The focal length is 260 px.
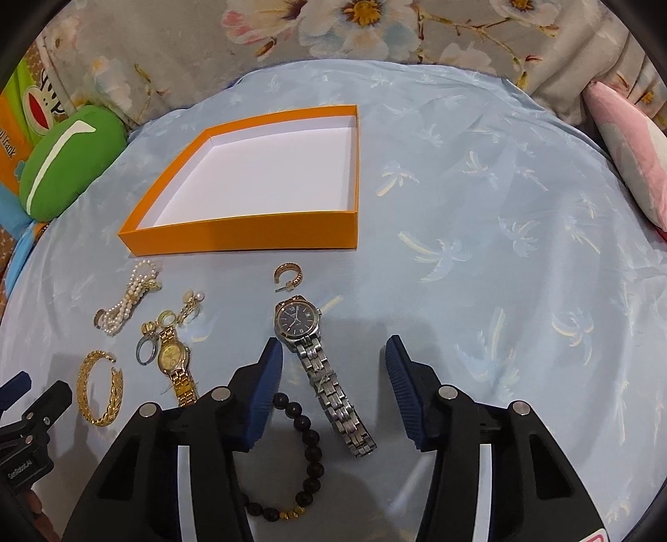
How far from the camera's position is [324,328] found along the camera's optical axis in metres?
0.138

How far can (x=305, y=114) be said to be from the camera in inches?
10.41

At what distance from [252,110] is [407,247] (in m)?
0.362

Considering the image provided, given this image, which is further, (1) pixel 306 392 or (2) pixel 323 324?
(2) pixel 323 324

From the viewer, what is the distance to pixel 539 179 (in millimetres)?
209

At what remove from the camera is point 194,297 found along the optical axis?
0.154 meters

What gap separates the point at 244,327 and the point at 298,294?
3.7 centimetres

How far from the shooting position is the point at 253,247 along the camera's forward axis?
171 millimetres

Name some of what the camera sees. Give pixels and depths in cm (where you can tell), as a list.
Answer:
- dark bead bracelet (308,450)
- empty orange box (246,233): 15.9 cm
- green cushion (67,163)
- gold bangle (89,390)
- pearl bracelet (129,298)
- gold watch (173,362): 12.4 cm

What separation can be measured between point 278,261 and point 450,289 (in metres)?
0.111

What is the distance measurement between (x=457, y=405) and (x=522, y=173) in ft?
0.909

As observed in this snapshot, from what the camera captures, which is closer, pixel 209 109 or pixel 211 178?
pixel 211 178

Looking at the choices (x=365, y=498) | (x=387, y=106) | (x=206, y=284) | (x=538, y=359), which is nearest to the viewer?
(x=365, y=498)

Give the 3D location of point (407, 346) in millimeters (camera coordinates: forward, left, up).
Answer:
(127, -37, -34)

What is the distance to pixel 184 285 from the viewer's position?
163mm

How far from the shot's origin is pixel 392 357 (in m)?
0.109

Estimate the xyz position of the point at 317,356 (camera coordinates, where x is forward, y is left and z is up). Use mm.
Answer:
(126, 9, -38)

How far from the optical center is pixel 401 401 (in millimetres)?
93
